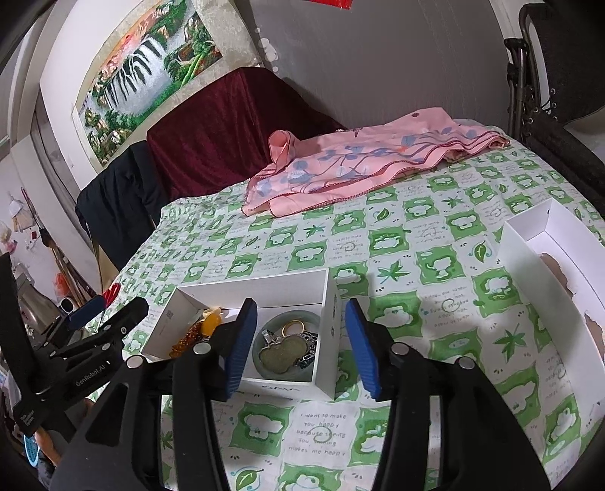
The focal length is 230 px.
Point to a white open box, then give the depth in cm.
[329, 320], 15.9cm

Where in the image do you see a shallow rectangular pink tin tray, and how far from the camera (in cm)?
No shallow rectangular pink tin tray in this image

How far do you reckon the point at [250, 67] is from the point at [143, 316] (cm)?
57.8cm

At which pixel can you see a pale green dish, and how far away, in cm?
[279, 371], 16.8cm

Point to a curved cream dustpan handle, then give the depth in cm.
Not in the image

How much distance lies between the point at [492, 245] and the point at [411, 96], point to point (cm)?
57.2cm

